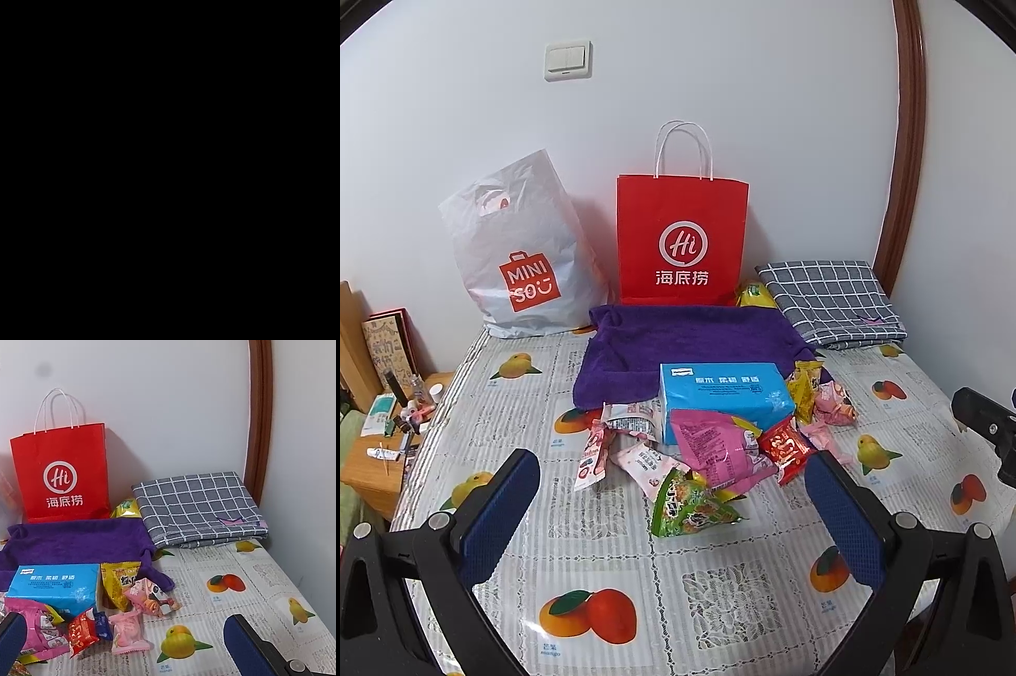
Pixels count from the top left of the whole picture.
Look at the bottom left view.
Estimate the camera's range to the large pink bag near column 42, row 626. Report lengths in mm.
248 millimeters
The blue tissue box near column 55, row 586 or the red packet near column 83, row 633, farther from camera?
the blue tissue box
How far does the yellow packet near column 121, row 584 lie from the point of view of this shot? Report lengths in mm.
343 millimeters
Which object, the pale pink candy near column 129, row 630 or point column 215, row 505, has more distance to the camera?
point column 215, row 505
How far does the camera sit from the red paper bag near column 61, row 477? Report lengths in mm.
513 millimeters
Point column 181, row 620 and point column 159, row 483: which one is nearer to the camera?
point column 181, row 620
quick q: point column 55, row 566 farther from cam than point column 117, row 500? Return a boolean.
false
